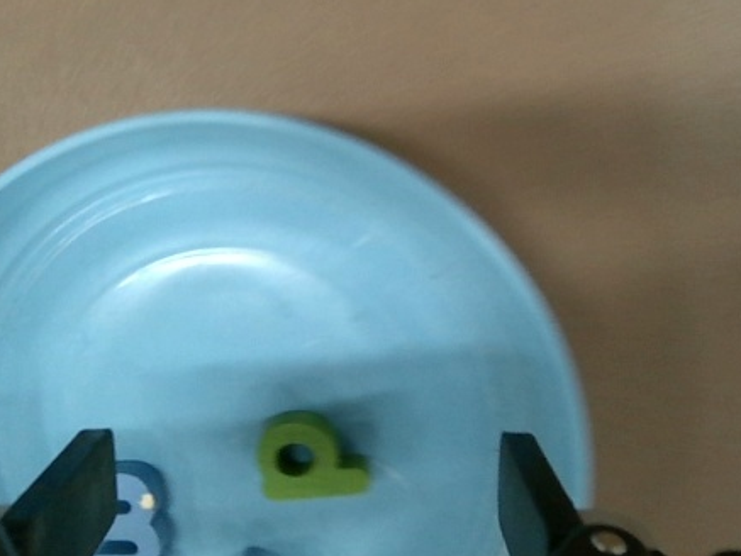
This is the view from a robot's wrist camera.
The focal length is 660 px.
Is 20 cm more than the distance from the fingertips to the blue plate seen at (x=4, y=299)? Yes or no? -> yes
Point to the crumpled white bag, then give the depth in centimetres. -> not found
